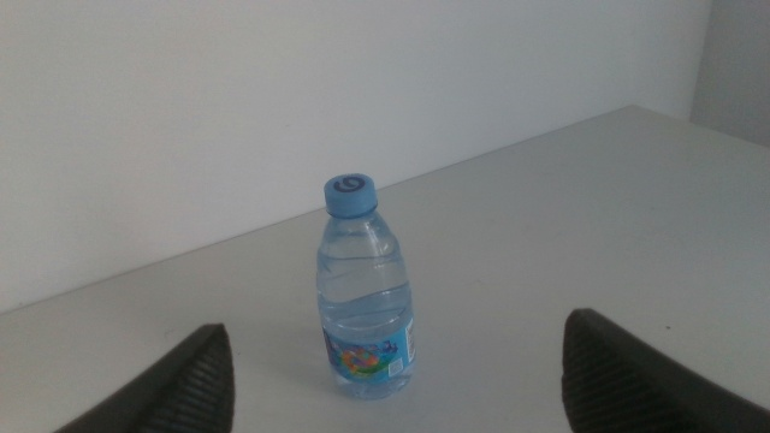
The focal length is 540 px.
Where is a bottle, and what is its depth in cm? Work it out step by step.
Pixel: (365, 295)
Endpoints: (317, 291), (408, 280)
Apparent size = sqrt((408 - 317)^2 + (291 - 280)^2) = 92 px
Real size ≈ 6.2 cm
Depth = focal length * real size / apparent size = 540 * 6.2 / 92 = 36.4 cm
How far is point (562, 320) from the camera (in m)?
0.447
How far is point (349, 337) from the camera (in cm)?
36.7
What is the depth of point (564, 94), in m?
0.717
